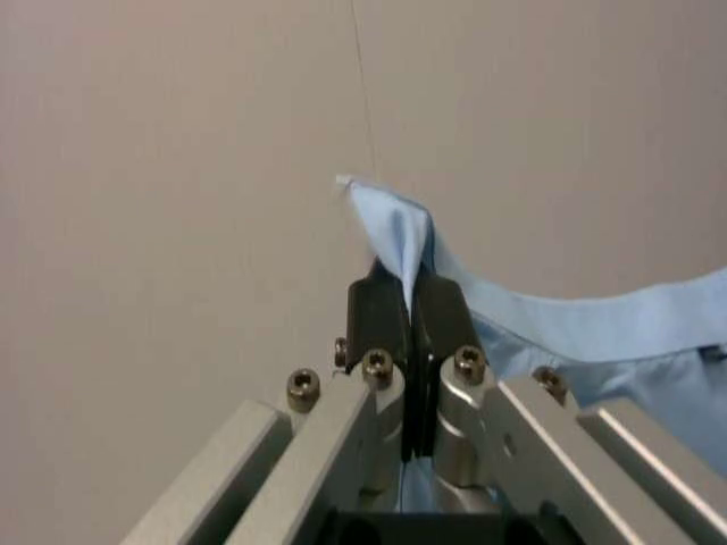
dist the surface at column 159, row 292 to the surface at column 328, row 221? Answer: 260 millimetres
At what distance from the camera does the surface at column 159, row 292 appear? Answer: 539 millimetres
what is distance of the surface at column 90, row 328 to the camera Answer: 535 millimetres
